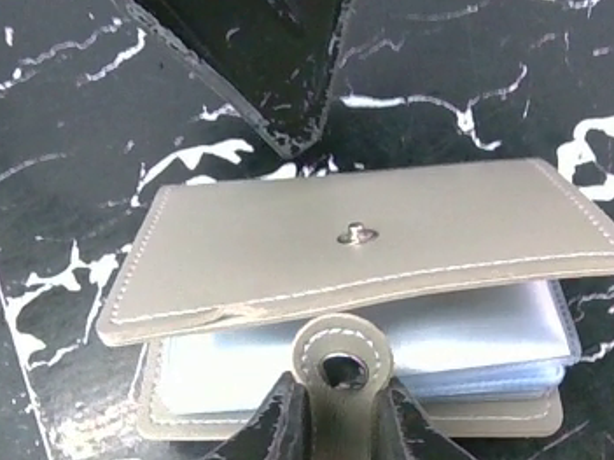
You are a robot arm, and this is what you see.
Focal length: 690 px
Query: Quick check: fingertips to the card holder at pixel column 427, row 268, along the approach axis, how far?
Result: Around 0.8 cm to go.
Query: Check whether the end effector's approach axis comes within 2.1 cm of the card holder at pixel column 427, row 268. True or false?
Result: False.
